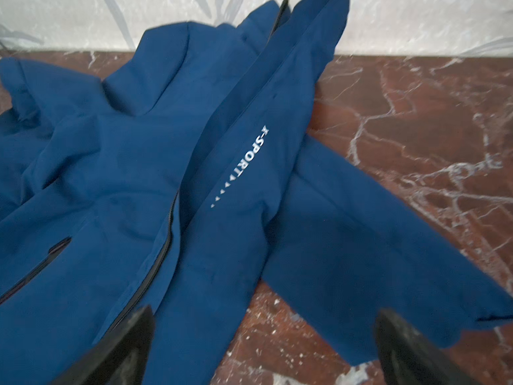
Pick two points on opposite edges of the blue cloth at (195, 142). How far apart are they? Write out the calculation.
Real size: about 35.9 cm
Opposite edges: (171, 24), (234, 332)
Size in the image = sqrt((234 - 171)^2 + (332 - 24)^2) = 314 px
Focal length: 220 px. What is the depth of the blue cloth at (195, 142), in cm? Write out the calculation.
Distance = focal length * real size / size in the image = 220 * 35.9 / 314 = 25.2 cm
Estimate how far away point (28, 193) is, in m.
0.27
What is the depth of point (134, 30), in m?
0.49
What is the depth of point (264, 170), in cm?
23.3
